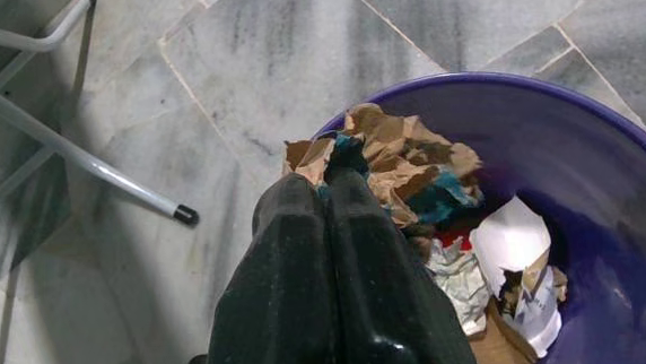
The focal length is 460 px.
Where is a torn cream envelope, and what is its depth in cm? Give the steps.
Location: (511, 242)
Edges: (497, 210), (553, 339)
Size in the image = sqrt((553 - 497)**2 + (339 - 210)**2) = 141 px
Physical size ~ 13.5 cm
Distance = focal length * physical size / size in the image = 460 * 13.5 / 141 = 44.0 cm
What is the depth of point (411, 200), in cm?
11.9
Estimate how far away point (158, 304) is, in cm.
75.9
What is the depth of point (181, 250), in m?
0.77
